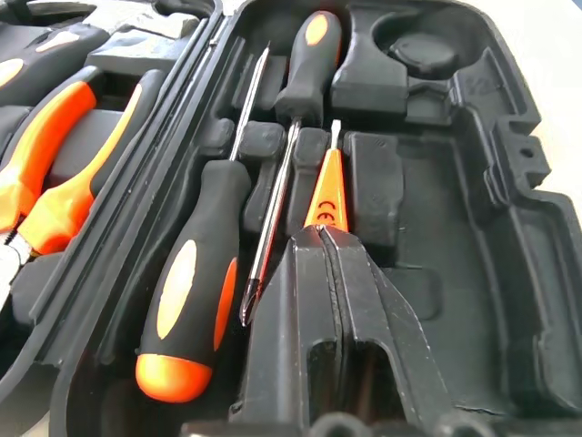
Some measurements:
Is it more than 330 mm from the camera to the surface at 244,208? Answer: No
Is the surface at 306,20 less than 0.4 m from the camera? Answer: Yes
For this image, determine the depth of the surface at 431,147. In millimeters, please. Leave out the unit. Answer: 162
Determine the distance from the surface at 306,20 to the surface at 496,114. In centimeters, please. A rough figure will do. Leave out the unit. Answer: 12
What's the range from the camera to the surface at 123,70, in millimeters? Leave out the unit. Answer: 182
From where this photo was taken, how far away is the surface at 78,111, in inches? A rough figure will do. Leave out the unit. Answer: 6
